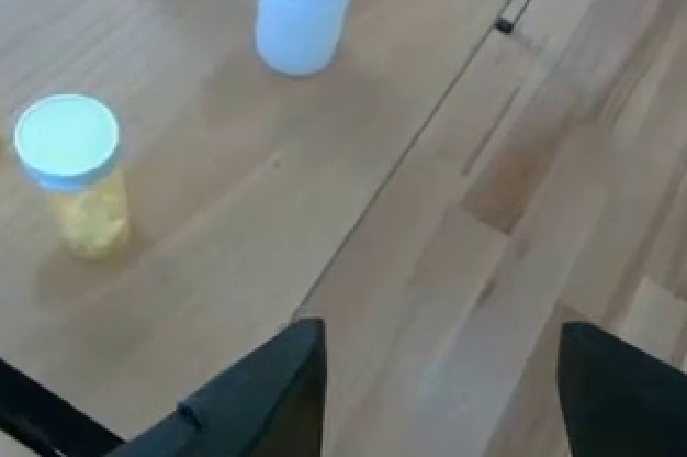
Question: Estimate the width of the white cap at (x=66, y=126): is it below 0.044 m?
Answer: yes

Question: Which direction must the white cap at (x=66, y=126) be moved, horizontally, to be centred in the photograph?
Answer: right

